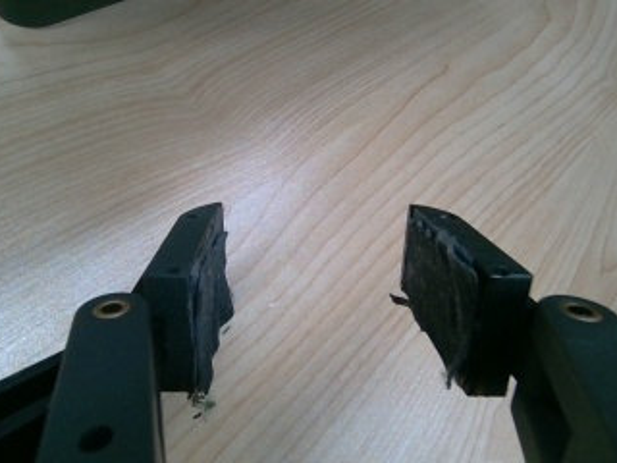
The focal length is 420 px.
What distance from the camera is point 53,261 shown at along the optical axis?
0.388 feet

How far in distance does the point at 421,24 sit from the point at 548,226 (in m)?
0.13

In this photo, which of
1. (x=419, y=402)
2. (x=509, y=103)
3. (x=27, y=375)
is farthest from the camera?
(x=509, y=103)

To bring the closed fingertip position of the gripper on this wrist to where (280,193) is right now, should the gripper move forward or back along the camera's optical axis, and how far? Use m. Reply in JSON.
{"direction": "forward", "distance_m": 0.047}

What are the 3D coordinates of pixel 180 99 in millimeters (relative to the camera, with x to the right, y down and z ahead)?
(-49, -51, 157)

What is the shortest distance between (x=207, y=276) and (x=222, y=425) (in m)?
0.06

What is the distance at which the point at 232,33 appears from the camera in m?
0.18

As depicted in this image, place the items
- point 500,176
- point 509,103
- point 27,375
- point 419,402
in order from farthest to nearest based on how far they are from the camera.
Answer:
point 509,103 > point 500,176 > point 419,402 > point 27,375

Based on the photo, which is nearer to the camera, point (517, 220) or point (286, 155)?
point (286, 155)

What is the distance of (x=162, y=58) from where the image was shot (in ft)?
0.53

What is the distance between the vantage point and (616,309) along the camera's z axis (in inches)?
8.30

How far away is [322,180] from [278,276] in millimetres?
46

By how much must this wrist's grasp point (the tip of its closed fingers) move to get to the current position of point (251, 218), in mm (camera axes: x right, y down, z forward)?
(-21, -7, 38)

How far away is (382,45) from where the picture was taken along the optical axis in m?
0.22

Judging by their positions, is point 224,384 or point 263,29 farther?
point 263,29

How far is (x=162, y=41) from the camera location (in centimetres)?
16.4

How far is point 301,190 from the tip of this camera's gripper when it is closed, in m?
0.06

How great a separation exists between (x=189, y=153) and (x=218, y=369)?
76mm

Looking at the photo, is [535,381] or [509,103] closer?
[535,381]

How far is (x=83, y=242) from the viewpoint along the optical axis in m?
0.12

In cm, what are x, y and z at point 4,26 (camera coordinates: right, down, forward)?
(-10.8, -7.3, 13.9)

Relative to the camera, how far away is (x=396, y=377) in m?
0.15

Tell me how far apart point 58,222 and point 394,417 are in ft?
0.41

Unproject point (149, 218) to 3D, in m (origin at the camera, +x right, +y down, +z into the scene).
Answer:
(-0.053, -0.004, 0.135)

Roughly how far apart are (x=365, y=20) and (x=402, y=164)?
8.6cm

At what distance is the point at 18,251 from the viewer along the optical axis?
0.12 meters

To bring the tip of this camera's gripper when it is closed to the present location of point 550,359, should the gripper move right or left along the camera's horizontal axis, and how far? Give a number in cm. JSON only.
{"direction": "right", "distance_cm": 3.5}
